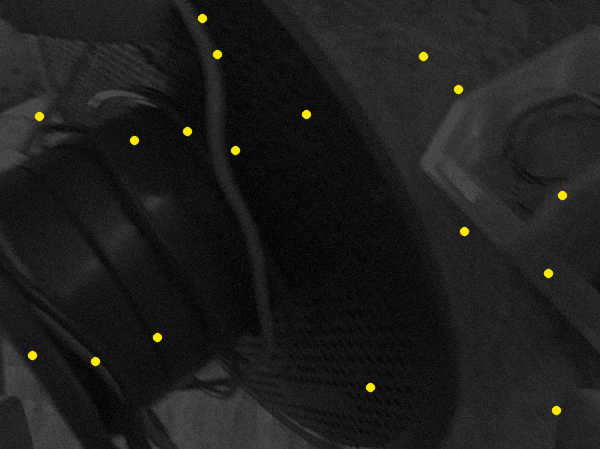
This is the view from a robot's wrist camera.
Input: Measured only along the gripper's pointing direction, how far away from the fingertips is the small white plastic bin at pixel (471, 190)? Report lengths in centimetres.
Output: approximately 35.9cm
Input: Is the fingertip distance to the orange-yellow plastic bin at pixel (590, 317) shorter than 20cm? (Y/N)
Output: N
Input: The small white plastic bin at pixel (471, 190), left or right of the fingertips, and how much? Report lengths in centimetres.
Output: 14.5cm right
